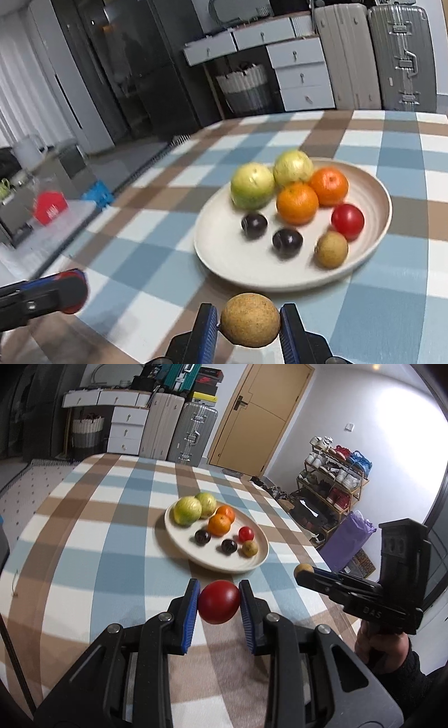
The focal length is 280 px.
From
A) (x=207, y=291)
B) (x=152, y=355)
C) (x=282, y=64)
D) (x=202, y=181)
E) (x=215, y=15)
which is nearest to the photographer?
(x=152, y=355)

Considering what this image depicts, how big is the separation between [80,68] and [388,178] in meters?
4.235

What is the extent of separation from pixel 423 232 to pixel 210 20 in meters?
3.259

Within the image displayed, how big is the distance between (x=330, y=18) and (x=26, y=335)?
6.839 ft

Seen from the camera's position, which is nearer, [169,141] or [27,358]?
[27,358]

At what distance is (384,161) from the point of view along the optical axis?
1.192 ft

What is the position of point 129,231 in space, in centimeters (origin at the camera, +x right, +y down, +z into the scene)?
(-15.2, 7.4, 42.7)

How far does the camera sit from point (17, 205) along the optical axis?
1.183 m

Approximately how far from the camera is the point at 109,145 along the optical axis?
4008mm

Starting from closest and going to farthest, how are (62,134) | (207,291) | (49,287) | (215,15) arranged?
(49,287), (207,291), (215,15), (62,134)

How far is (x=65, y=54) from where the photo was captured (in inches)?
130.84

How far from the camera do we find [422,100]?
1462 mm

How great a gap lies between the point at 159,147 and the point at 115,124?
3.842ft

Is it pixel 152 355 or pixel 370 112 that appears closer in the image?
pixel 152 355

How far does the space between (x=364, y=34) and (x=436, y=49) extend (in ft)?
3.190

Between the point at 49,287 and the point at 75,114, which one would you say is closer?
the point at 49,287

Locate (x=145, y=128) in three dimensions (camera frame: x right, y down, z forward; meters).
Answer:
(-0.988, -0.720, 3.431)

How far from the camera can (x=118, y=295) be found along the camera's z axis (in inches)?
11.89

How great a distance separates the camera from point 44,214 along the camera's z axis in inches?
37.44

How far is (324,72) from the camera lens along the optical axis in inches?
72.30

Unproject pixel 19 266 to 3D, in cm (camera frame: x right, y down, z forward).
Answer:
(-70.5, 23.5, 73.0)

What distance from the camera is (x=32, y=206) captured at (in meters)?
0.982

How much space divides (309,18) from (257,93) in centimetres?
79.4
